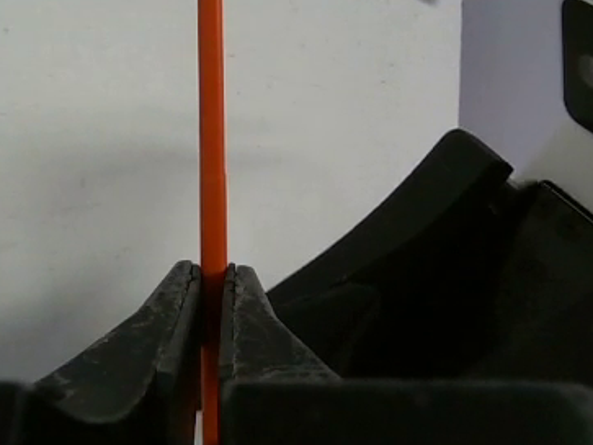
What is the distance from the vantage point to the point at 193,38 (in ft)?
1.063

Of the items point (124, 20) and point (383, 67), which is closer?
point (124, 20)

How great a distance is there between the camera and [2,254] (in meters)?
0.239

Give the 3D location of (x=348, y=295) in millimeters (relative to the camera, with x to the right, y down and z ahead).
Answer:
(14, 20, 179)

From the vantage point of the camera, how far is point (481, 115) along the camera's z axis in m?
0.730

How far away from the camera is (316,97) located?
17.08 inches

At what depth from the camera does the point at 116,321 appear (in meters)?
0.295

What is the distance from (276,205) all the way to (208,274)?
27.0cm

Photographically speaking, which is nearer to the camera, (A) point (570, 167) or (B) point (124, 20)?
(A) point (570, 167)

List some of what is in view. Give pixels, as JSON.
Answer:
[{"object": "orange-red chopstick", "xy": [208, 54]}]

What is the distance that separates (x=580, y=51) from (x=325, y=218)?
0.299 metres

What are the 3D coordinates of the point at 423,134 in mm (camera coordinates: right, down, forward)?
(117, -82, 609)

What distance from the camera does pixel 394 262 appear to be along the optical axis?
18.1 cm

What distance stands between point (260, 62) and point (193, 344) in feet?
0.938

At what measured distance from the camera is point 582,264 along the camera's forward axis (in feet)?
0.539

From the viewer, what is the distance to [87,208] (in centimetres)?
27.4

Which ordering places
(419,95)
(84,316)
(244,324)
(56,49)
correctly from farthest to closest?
(419,95)
(84,316)
(56,49)
(244,324)

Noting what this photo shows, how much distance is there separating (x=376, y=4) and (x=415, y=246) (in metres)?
0.367
